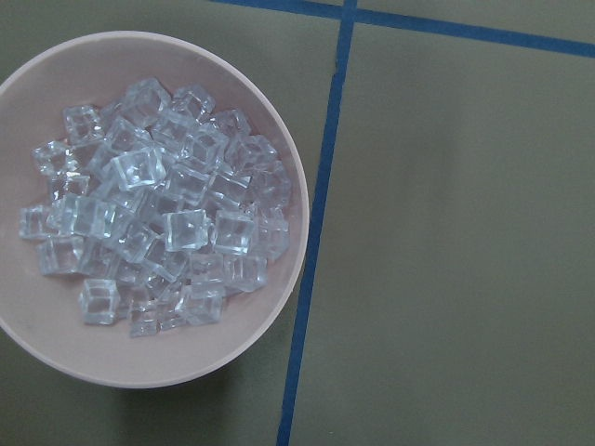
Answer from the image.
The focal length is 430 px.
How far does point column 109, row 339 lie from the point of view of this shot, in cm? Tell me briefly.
Seen from the camera, point column 109, row 339 lies at a depth of 28.7 centimeters.
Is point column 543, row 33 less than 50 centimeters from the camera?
yes
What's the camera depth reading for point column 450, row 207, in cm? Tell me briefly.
Point column 450, row 207 lies at roughly 33.4 centimeters from the camera.
